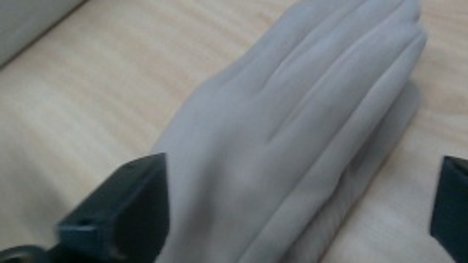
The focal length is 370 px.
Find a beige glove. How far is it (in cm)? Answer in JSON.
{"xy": [278, 139], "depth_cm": 14.3}
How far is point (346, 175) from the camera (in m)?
0.155
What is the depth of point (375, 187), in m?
0.159
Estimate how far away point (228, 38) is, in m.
0.230
